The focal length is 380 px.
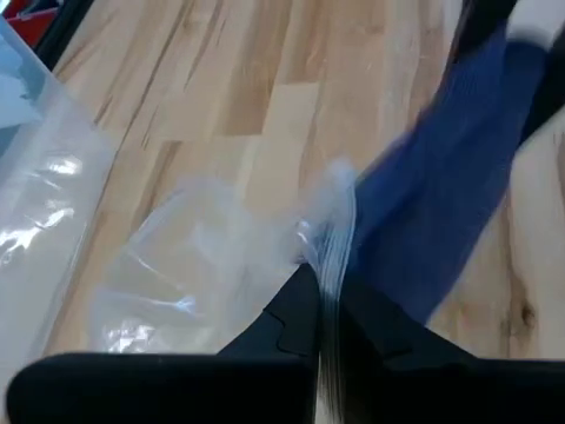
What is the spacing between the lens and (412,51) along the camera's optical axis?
0.988 ft

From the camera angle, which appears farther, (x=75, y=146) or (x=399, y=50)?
(x=75, y=146)

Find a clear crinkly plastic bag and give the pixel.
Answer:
[188,259]

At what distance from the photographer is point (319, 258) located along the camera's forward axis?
0.098 m

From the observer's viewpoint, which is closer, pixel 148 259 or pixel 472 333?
pixel 472 333

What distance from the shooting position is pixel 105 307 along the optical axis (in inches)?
10.19

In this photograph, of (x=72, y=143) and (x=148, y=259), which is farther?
(x=72, y=143)

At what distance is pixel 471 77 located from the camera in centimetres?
11.7

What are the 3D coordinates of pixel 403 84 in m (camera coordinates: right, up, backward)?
(0.090, 0.096, -0.287)

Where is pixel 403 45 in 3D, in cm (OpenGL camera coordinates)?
(9.6, 13.3, -30.6)

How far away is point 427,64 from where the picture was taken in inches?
11.42

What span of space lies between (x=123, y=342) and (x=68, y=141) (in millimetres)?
212

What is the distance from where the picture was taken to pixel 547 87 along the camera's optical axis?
0.119 meters

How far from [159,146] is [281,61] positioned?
0.423 ft

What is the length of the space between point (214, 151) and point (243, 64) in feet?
0.318

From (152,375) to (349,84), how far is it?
29.8cm

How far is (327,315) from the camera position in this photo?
8.5 centimetres

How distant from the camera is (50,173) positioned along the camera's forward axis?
34.1cm
